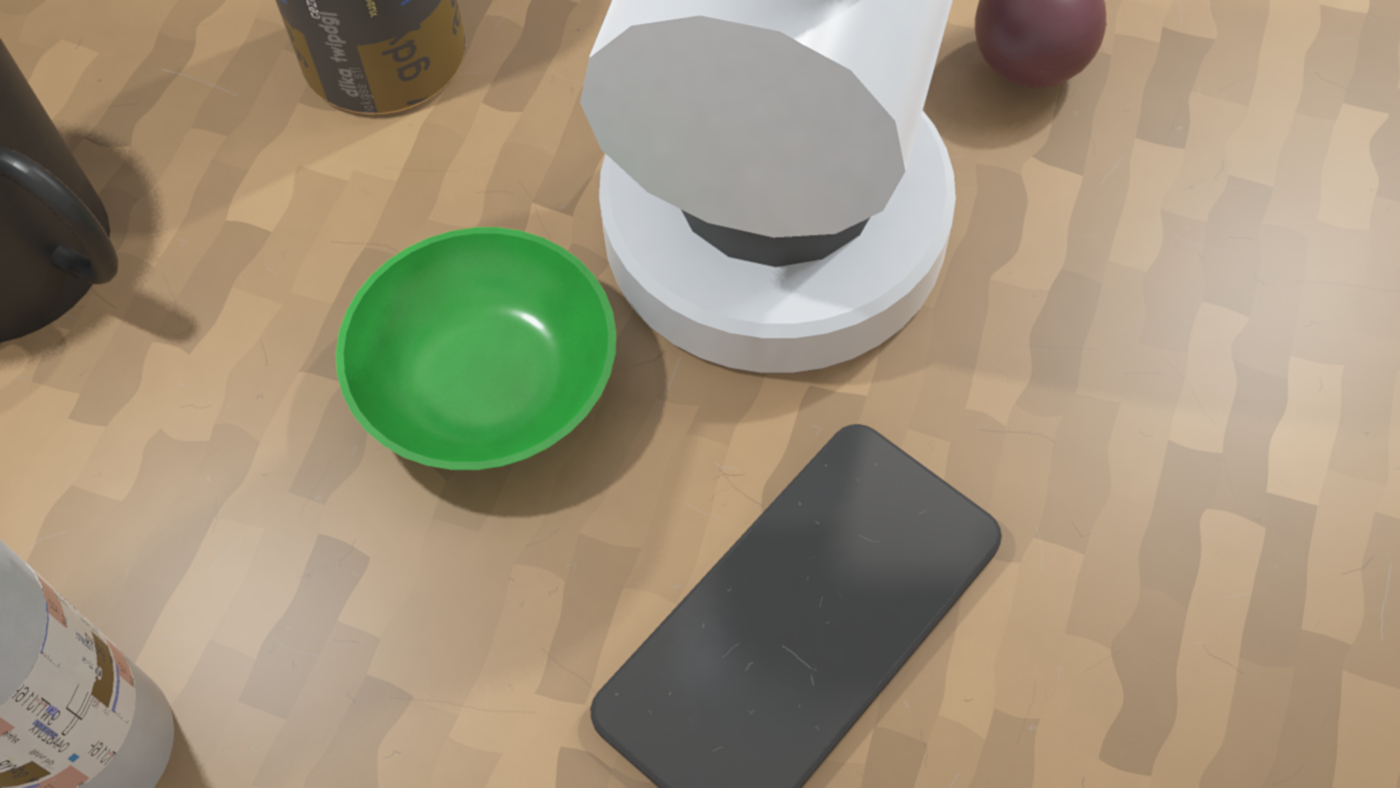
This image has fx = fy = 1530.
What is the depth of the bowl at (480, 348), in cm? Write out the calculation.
Actual size ~ 10.6 cm
Opposite edges: (336, 348), (614, 348)
Size in pixels = 614 - 336 = 278 px
Distance from the camera = focal length * actual size / size in pixels = 1530 * 10.6 / 278 = 58.3 cm
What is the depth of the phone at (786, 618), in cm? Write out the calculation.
Actual size ~ 7.5 cm
Opposite edges: (719, 559), (876, 697)
Size in pixels = sqrt((876 - 719)**2 + (697 - 559)**2) = 209 px
Distance from the camera = focal length * actual size / size in pixels = 1530 * 7.5 / 209 = 54.9 cm
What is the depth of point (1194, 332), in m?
0.612
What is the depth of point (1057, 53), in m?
0.633
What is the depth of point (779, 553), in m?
0.561
